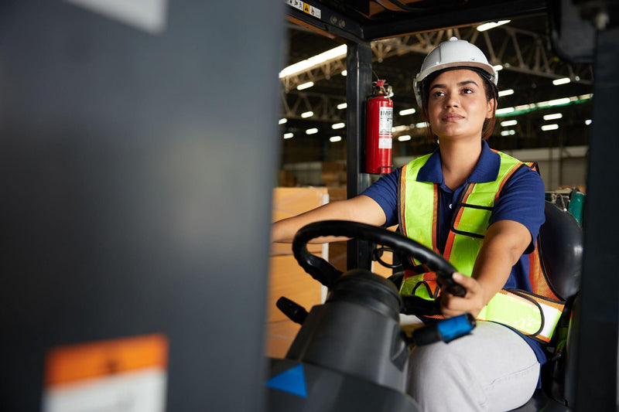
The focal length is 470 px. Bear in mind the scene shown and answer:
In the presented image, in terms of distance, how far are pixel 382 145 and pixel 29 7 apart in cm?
208

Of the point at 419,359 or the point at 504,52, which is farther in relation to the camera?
the point at 504,52

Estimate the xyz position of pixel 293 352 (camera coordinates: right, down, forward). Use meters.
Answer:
(-0.04, 0.34, 1.11)

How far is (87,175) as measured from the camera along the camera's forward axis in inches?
16.3

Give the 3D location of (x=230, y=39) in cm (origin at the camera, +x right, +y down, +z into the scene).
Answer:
(-8, -17, 50)

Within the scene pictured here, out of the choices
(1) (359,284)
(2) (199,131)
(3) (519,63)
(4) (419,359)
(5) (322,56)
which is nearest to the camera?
(2) (199,131)

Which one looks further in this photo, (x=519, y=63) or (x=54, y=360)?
(x=519, y=63)

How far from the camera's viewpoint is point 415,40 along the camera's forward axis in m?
12.8

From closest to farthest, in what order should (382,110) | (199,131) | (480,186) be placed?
(199,131) → (480,186) → (382,110)

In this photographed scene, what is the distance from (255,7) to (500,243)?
113 centimetres

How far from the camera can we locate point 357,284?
44.8 inches

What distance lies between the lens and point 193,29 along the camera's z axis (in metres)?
0.47

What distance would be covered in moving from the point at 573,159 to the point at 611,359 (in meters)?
24.8

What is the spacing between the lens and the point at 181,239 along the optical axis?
1.54ft

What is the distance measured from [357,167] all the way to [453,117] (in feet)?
2.26

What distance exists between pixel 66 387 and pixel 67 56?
0.28 metres

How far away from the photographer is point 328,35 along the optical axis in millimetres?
2189

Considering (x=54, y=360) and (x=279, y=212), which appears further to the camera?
(x=279, y=212)

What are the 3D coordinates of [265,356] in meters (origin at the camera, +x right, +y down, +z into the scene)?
(-0.05, 0.17, 0.54)

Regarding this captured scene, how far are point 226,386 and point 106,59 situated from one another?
13.7 inches

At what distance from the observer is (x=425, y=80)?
6.45 ft

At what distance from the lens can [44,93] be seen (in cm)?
39

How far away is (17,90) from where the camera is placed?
0.38m
